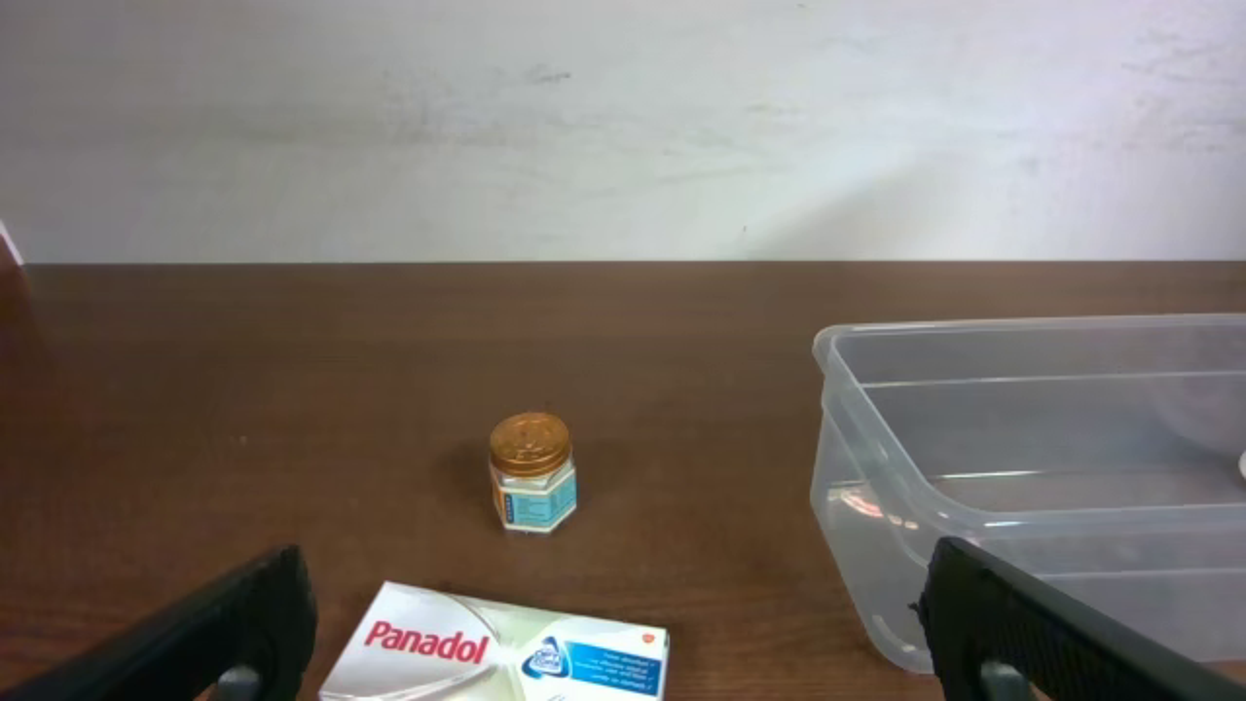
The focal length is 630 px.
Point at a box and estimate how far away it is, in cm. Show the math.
Location: (442, 645)
Edge pixels: (349, 641), (668, 641)
Apparent span = 668 - 349 = 319 px
Real span ~ 12.3 cm
Distance from the camera = focal length * real span / apparent span = 630 * 12.3 / 319 = 24.3 cm
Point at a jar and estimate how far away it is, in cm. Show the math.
Location: (530, 439)
Edge pixels: (533, 413), (533, 532)
Apparent span = 532 - 413 = 119 px
Real span ~ 6.0 cm
Distance from the camera = focal length * real span / apparent span = 630 * 6.0 / 119 = 31.8 cm
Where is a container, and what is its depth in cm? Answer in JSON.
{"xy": [1032, 437], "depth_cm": 35.2}
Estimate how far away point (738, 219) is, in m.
0.614
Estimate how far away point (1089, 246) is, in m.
0.637
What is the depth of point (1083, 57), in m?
0.548
